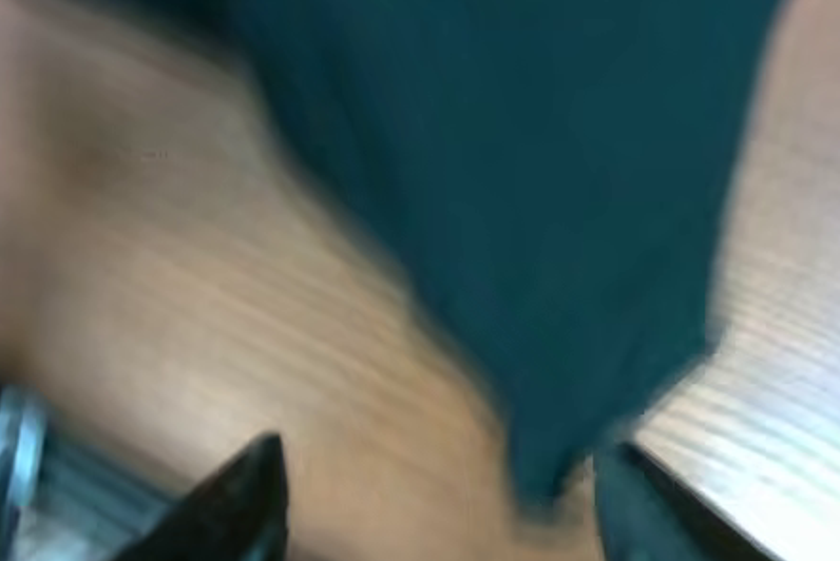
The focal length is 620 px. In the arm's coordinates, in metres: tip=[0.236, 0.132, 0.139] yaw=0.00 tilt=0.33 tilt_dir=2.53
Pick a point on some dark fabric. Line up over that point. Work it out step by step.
Dark fabric: pixel (496, 42)
Spot straight below the gripper: (563, 242)
Offset right in the image ≈ -0.027 m
Offset up in the image ≈ 0.071 m
Image right, in the arm's axes = (cos(yaw), sin(yaw)) = (cos(0.00), sin(0.00)) = (1.000, 0.000)
Image up, in the arm's axes = (-sin(yaw), cos(yaw)) = (0.000, 1.000)
Move = offset right * image right + offset up * image up = -0.027 * (1.000, 0.000) + 0.071 * (0.000, 1.000) = (-0.027, 0.071) m
Target = tip + move = (0.236, 0.132) + (-0.027, 0.071) = (0.209, 0.203) m
Length of the move = sqrt((-0.027)^2 + 0.071^2) = 0.076 m
Lined up before moving (within 0.02 m)? 0.076 >= 0.02, so no
